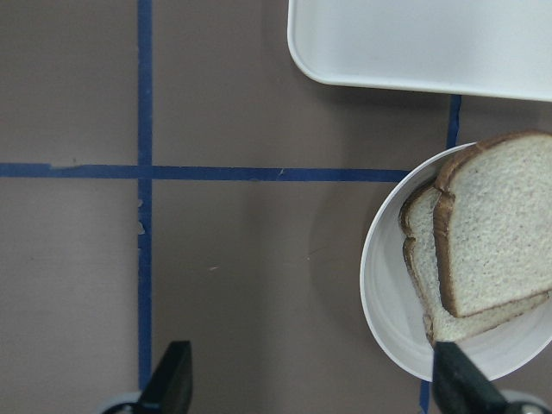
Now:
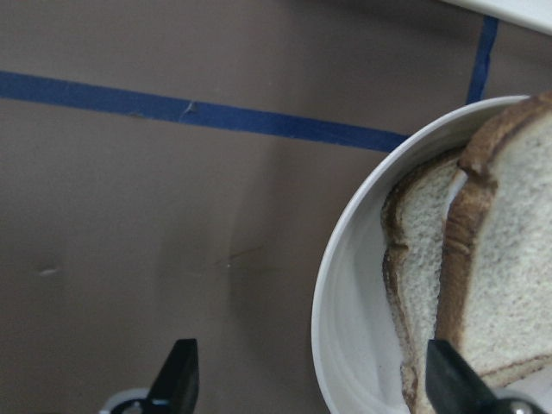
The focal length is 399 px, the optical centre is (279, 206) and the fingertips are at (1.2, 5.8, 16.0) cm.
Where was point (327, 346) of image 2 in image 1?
[372, 304]
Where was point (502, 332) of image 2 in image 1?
[481, 285]
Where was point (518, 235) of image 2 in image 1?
[476, 223]
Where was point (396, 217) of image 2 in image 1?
[405, 221]
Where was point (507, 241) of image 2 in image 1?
[469, 227]
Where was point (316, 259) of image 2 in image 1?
[359, 251]
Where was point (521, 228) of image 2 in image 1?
[476, 219]
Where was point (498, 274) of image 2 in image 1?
[469, 247]
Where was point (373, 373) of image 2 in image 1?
[404, 322]
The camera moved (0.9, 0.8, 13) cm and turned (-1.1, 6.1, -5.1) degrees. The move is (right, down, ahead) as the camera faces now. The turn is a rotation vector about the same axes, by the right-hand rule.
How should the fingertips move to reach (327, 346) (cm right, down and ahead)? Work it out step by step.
In image 1: (372, 304)
Lens distortion: small
Without the rotation = (372, 304) rotated by (1.1, -6.1, 5.1) degrees = (319, 300)
Parallax in y = 300 - 346 = -46 px
Pixels from centre = 300 - 206 = 94 px
Depth = (focal length · move down - pixels from centre · move ahead) / parallax = (399 · 0.8 - 94 · 13) / (-46) = (319.2 - 1222) / (-46) = -902.8 / (-46) = 19.6 cm
Right of the camera = (x - centre x) · depth / focal length = (327 - 279) · 19.6 / 399 = 2.4 cm
Down from the camera = (y - centre y) · depth / focal length = (346 - 206) · 19.6 / 399 = 6.9 cm
From the fingertips = (right, down, depth) - fingertips = (2.4, 6.9, 19.6) - (1.2, 5.8, 16.0) = (1.2, 1.1, 3.6) cm
Between the fingers? no
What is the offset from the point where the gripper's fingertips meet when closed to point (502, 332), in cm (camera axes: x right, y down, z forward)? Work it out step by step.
In image 1: (481, 285)
Lens distortion: small
Without the rotation = (481, 285) rotated by (1.1, -6.1, 5.1) degrees = (423, 289)
Parallax in x = 423 - 502 = -79 px
Pixels from centre = 423 - 279 = 144 px
Depth = (focal length · move right - pixels from centre · move ahead) / parallax = (399 · 0.9 - 144 · 13) / (-79) = (359.1 - 1872) / (-79) = -1512.9 / (-79) = 19.2 cm
Right of the camera = (x - centre x) · depth / focal length = (502 - 279) · 19.2 / 399 = 10.7 cm
Down from the camera = (y - centre y) · depth / focal length = (332 - 206) · 19.2 / 399 = 6.1 cm
From the fingertips = (right, down, depth) - fingertips = (10.7, 6.1, 19.2) - (1.2, 5.8, 16.0) = (9.5, 0.3, 3.2) cm
Between the fingers? no
